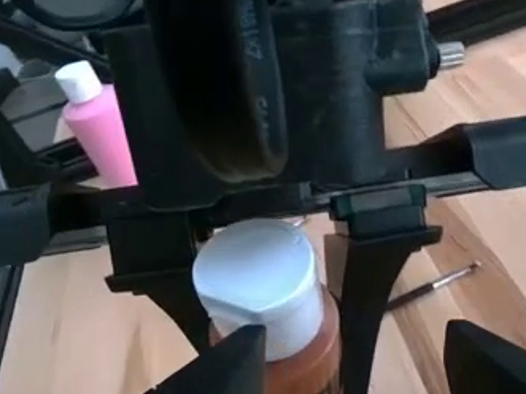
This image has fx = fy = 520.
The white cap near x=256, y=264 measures 2.5 centimetres across.
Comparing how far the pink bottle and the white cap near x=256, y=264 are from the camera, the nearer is the white cap.
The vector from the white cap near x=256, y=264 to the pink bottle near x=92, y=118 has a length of 35.0 centimetres.
